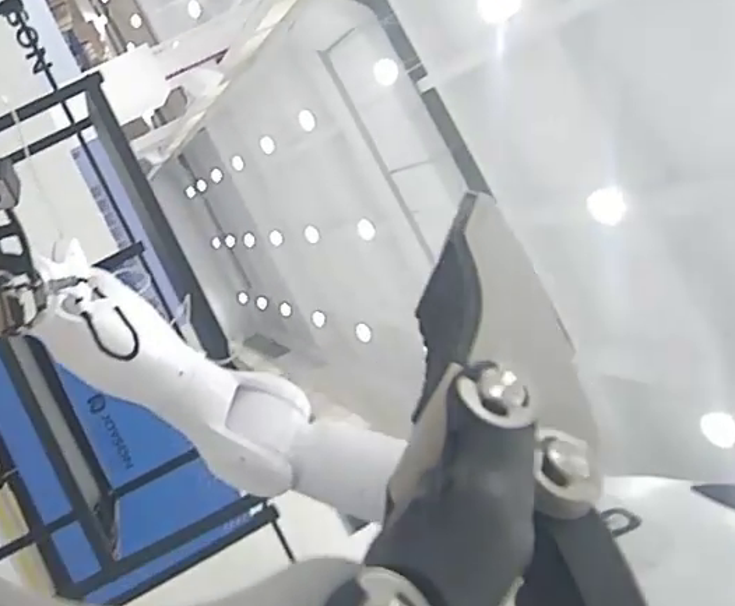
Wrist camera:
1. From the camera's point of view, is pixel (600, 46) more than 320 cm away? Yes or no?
Yes
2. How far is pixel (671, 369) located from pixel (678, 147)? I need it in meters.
1.764 m
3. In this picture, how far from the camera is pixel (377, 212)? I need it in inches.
253.2 in
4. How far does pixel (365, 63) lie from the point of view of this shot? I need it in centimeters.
592.0 cm
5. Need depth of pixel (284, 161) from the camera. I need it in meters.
6.157 m
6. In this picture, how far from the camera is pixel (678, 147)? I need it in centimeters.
562.8 cm
